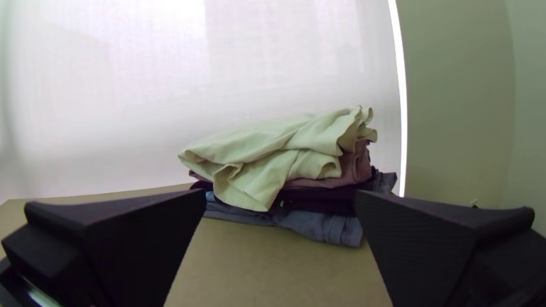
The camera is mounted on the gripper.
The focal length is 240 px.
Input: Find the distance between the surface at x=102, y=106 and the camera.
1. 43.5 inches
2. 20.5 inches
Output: 2
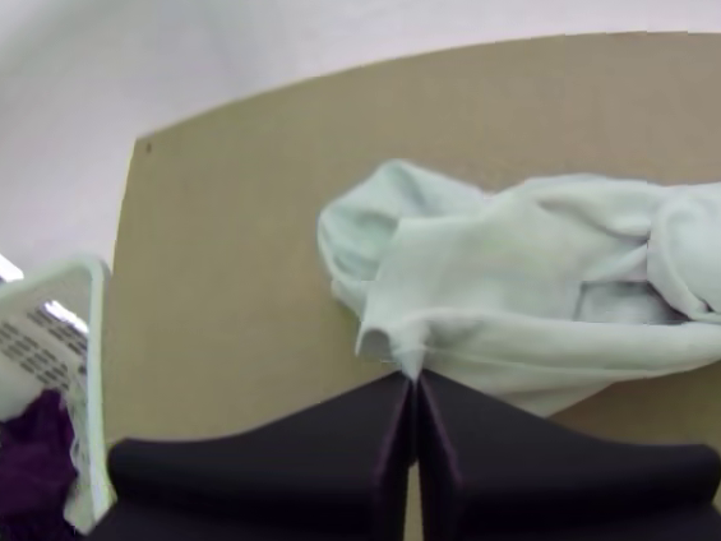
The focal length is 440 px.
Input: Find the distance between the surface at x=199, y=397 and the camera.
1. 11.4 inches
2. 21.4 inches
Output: 1
